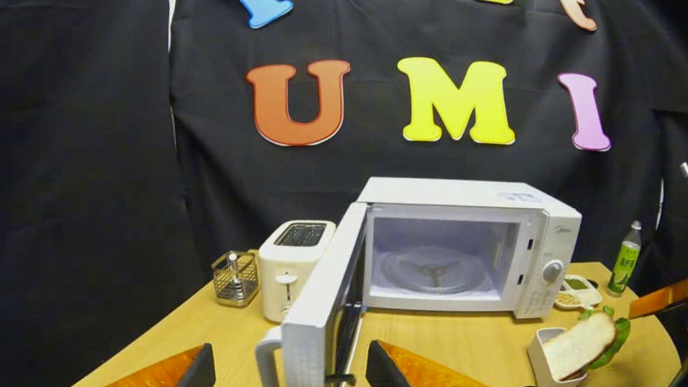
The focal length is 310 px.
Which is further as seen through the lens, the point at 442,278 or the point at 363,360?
the point at 442,278

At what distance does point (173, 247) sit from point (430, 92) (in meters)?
0.905

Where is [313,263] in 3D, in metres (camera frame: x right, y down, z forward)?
(-0.045, 0.121, 0.449)

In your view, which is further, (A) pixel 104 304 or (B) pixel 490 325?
(A) pixel 104 304

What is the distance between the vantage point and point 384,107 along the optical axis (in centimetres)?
81.0

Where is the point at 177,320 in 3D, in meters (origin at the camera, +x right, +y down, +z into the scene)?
(-0.306, 0.267, 0.455)

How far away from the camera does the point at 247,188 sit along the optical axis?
83.5 cm

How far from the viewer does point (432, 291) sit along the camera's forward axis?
0.516 metres

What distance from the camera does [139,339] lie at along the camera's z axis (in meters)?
0.380

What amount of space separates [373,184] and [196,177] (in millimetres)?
539

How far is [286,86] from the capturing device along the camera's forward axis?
0.808 meters

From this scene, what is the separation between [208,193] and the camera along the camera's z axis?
2.742 ft

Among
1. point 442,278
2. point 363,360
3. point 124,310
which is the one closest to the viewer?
point 363,360

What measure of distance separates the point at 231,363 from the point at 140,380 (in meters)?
0.361

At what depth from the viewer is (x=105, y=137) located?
1.934ft

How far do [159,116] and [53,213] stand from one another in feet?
1.394

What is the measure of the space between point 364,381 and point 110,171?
78.3 centimetres

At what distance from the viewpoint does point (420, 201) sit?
0.469 meters

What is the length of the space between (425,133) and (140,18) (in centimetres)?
93.6

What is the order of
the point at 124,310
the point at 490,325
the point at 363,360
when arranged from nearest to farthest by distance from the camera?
the point at 363,360
the point at 490,325
the point at 124,310

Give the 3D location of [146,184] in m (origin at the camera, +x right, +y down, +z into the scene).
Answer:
(-0.536, -0.038, 0.701)

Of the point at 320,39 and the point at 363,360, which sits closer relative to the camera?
the point at 363,360

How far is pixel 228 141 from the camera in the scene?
2.663 feet
